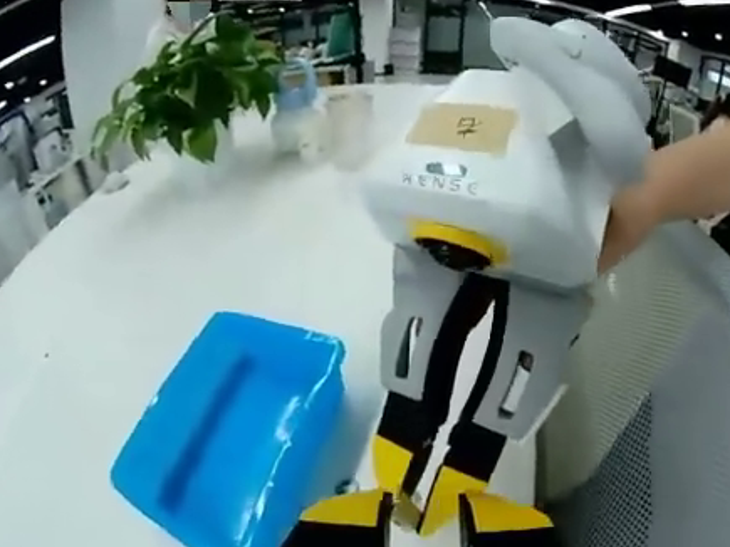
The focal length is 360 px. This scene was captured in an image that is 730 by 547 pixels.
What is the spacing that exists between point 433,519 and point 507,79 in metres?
0.169

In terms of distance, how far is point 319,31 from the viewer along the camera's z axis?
170.70 inches

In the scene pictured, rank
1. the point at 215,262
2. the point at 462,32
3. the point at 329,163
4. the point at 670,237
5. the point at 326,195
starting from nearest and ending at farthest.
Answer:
the point at 670,237 → the point at 215,262 → the point at 326,195 → the point at 329,163 → the point at 462,32

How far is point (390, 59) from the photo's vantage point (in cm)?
492.5

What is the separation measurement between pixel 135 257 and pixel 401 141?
21.56 inches

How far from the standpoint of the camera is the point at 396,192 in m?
0.083

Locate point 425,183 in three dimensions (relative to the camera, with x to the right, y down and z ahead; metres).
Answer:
(0.013, -0.021, 0.078)

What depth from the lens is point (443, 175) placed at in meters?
0.076

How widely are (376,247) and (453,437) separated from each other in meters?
0.307

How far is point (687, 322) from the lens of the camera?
0.554ft

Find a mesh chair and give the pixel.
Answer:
(678, 437)

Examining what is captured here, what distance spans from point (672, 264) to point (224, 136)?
0.697 m

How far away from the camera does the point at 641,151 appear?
0.060m

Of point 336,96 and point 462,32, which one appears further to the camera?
point 462,32

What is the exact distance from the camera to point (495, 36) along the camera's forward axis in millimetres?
78

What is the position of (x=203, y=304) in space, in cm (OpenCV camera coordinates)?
(-18.3, 2.9, 37.0)

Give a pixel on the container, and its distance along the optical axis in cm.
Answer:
(225, 428), 24.5 cm

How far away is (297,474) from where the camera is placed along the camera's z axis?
0.196 metres

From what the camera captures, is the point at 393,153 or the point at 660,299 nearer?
the point at 393,153
